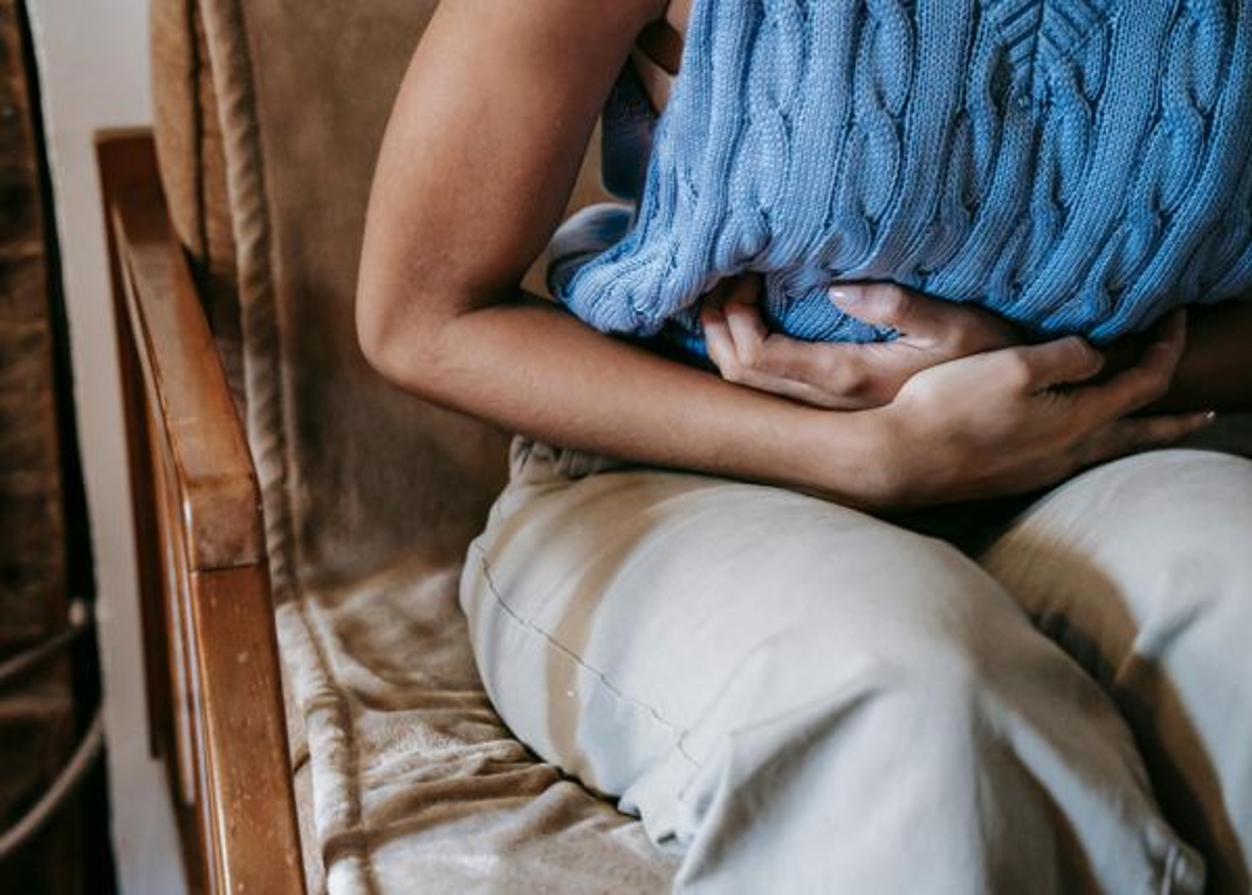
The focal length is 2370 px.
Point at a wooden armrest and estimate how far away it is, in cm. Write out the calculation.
Position in the image: (180, 368)
Edges: (113, 134), (238, 564)
Size in pixels = √((238 − 113)² + (564 − 134)²) = 448 px
True size ≈ 22.0 cm
Depth = focal length × true size / size in pixels = 2370 × 22.0 / 448 = 116.4 cm
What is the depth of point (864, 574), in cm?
102.0
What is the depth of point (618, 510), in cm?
117.3
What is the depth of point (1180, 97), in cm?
108.5
